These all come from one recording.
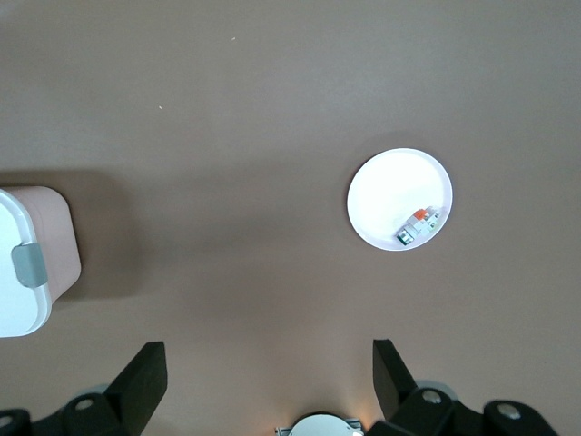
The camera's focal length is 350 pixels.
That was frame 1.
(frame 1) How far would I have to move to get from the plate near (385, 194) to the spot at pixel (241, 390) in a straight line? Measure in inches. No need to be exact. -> 20
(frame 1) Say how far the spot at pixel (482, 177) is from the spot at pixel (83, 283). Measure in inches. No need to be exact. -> 30
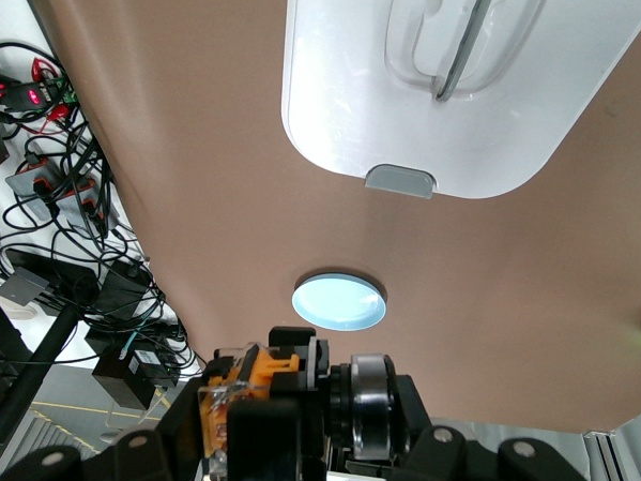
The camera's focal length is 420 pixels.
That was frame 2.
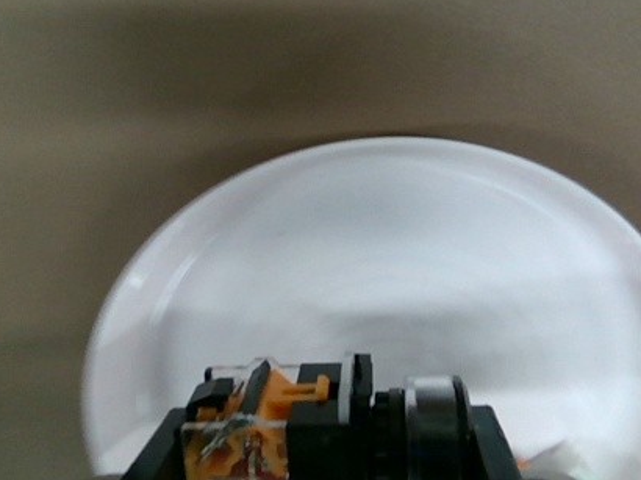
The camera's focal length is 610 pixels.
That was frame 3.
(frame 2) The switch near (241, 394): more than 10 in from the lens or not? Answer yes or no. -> no
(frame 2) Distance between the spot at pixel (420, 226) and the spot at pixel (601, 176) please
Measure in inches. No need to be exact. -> 10
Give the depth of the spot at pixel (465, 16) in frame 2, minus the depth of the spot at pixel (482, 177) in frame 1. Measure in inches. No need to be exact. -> -14
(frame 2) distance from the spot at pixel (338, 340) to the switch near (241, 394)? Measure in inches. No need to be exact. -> 32
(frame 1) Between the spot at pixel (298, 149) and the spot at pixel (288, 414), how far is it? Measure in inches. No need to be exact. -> 22
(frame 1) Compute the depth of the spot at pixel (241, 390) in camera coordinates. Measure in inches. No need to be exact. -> 29
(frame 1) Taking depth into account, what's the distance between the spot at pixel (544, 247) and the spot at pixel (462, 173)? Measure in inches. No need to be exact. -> 9
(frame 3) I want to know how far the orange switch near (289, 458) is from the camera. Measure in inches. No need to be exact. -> 5
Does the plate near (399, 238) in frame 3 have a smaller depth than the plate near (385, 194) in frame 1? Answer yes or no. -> yes
